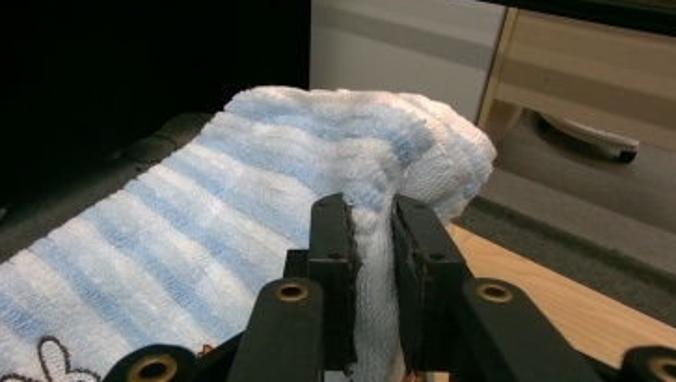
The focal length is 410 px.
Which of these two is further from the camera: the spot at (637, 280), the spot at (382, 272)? The spot at (637, 280).
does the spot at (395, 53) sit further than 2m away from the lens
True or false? False.
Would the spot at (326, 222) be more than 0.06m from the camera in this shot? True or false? True.
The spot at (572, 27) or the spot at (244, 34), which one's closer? The spot at (572, 27).
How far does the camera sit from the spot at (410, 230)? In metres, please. 0.089m.
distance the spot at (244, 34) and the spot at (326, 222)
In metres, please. 1.426m.
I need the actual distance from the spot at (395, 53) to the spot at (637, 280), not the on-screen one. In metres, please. 1.002m.
